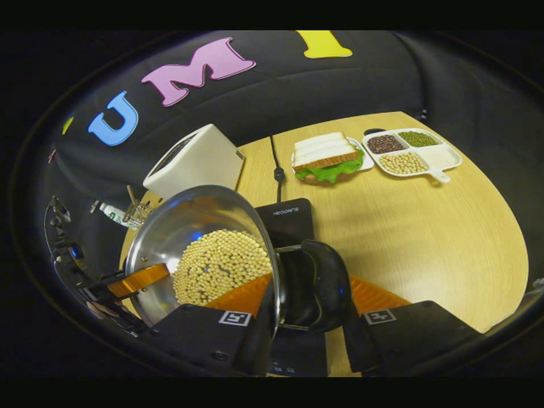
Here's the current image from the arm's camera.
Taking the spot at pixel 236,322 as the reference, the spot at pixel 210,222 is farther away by 17 centimeters.
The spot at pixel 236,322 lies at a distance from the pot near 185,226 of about 21 centimeters.
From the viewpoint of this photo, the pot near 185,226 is 24 centimeters away.
